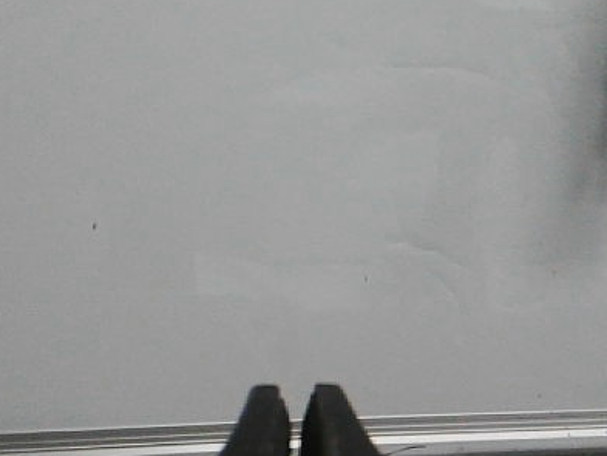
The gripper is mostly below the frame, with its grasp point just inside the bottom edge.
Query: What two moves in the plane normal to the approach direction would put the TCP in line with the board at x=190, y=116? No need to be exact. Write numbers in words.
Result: Left by four centimetres; up by one centimetre.
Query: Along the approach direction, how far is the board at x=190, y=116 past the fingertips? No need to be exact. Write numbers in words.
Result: Seventeen centimetres.
